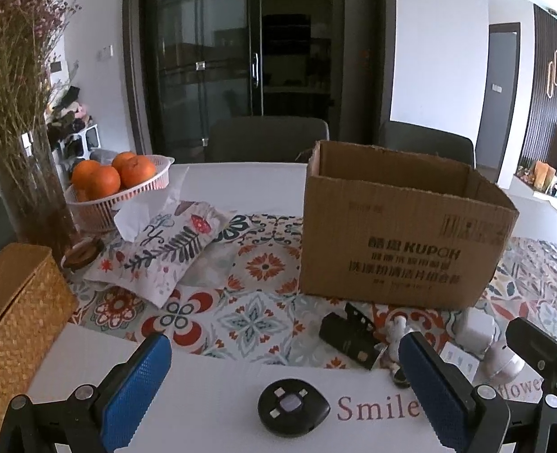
- lens-to-surface at (395, 43) distance: 44.5 inches
- the surface at (357, 363) depth from viewpoint: 9.5 inches
- distance from camera to the surface at (102, 75): 53.0 inches
- foreground pick, the surface at (142, 189) vs the surface at (203, 72): the surface at (142, 189)
- the surface at (516, 293) z-depth: 11.9 inches
- real distance the surface at (102, 75) to the surface at (516, 293): 84.8 inches
- the surface at (142, 358) depth estimate: 3.2 inches
